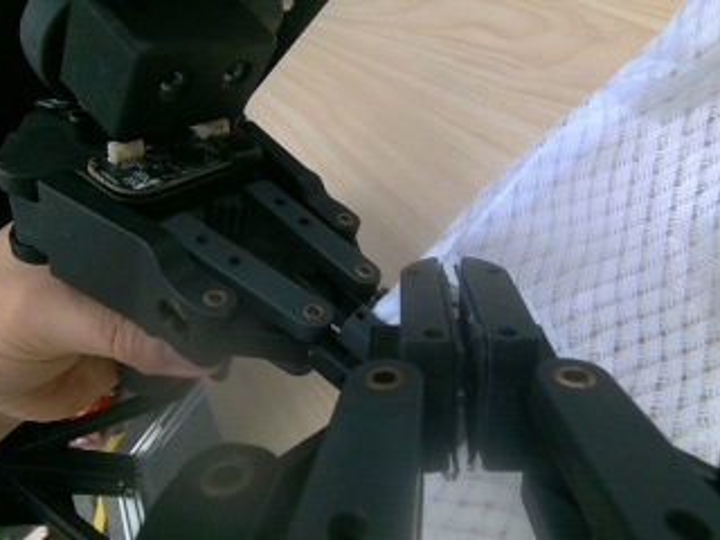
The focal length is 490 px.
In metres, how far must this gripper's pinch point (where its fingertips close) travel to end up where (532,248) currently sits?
0.066

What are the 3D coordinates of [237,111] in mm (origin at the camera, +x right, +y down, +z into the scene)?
(-35, -45, 143)

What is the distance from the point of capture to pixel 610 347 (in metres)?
0.145

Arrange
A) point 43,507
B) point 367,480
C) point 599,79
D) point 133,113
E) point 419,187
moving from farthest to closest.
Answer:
point 43,507 → point 419,187 → point 599,79 → point 133,113 → point 367,480

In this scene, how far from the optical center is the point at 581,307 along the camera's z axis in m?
0.153

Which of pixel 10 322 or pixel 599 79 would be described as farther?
pixel 599 79

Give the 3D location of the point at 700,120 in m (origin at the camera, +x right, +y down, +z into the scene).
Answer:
(0.105, -0.046, 0.141)

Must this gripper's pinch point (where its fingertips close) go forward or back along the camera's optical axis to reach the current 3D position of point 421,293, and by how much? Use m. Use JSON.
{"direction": "back", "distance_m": 0.021}

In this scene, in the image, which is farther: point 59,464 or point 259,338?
point 59,464

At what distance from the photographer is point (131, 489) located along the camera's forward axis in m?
1.323

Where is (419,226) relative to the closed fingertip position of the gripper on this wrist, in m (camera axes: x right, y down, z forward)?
(0.009, -0.027, 0.116)

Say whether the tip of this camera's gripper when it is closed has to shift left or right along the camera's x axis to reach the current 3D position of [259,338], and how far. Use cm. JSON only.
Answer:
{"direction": "left", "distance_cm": 4.3}

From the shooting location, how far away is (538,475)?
70 millimetres

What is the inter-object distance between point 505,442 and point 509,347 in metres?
0.016

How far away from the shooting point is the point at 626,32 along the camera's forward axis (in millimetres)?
196

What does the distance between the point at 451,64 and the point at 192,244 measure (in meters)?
0.194

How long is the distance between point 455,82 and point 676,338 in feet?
0.561

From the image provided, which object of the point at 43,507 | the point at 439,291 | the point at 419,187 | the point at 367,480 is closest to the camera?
the point at 367,480

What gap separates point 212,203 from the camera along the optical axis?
0.468 feet

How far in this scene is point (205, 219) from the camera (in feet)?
0.467

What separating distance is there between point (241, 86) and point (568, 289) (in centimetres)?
11.7

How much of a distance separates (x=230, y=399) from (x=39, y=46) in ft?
0.631

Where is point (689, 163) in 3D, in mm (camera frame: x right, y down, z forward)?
(103, -33, 143)

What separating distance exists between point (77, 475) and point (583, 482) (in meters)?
1.476

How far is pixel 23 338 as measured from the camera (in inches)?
5.82

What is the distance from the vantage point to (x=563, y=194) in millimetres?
160

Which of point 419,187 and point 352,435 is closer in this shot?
point 352,435
